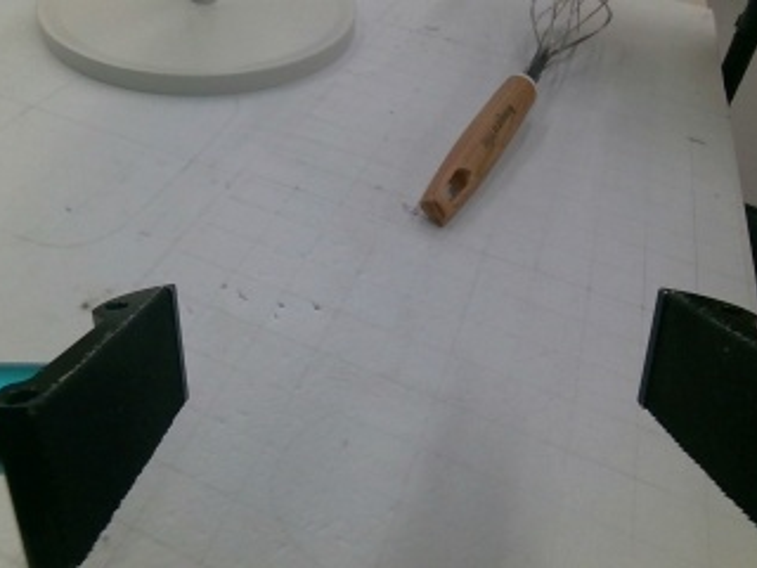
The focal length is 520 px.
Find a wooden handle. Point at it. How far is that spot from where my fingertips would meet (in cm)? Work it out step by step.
Where the fingertips would meet: pixel (405, 318), depth ≈ 11.4 cm
Wooden handle: pixel (488, 133), depth ≈ 26.5 cm
Forward = object depth − fingertip depth = 26.5 − 11.4 = 15.1 cm
Right of the fingertips ≈ 5.6 cm
Down from the fingertips ≈ -8.5 cm
Total distance = √(forward² + right² + down²) = √(15.1² + 5.6² + (-8.5)²) = 18.2 cm
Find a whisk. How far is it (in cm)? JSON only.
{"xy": [467, 159], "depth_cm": 25.2}
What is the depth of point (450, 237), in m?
0.243
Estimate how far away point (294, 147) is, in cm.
27.6
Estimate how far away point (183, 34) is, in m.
0.321
